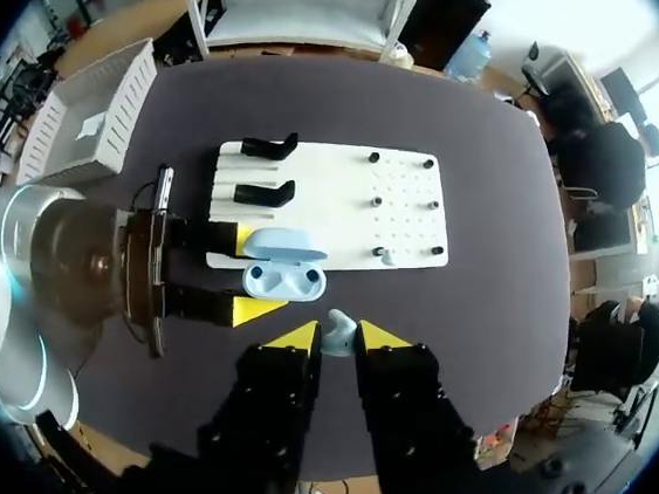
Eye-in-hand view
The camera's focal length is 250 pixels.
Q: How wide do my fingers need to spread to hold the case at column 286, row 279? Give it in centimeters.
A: Around 4.0 cm across.
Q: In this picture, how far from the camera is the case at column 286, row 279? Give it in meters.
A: 0.141 m, roughly.
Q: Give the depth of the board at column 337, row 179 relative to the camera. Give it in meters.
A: Looks like 0.296 m.
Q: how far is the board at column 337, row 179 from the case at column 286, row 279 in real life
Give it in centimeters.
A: 18.3 cm or so.
